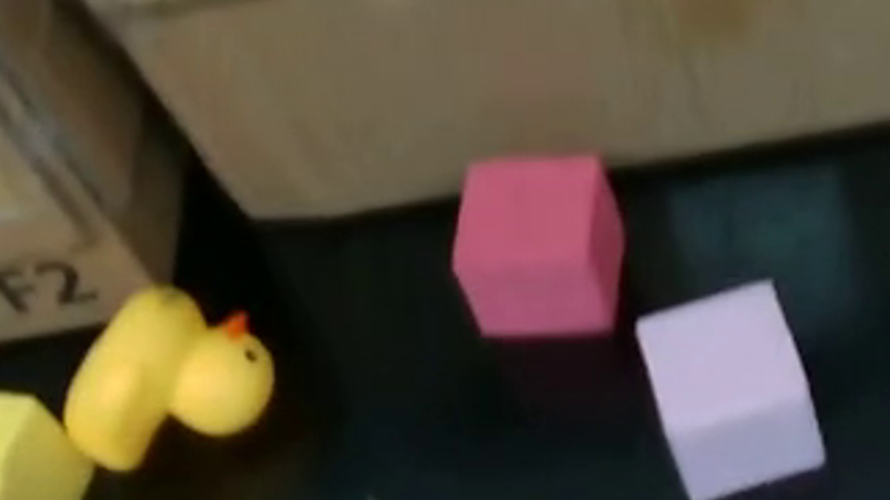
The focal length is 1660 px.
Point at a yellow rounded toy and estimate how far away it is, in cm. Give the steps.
Location: (157, 366)
Opposite edges: (66, 406), (255, 338)
Apparent size = sqrt((255 - 66)^2 + (406 - 338)^2) = 201 px
True size: about 5.2 cm
Depth = focal length * true size / apparent size = 1660 * 5.2 / 201 = 42.9 cm
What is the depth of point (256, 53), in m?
0.455
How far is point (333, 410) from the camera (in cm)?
46.8
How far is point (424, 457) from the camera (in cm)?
45.2
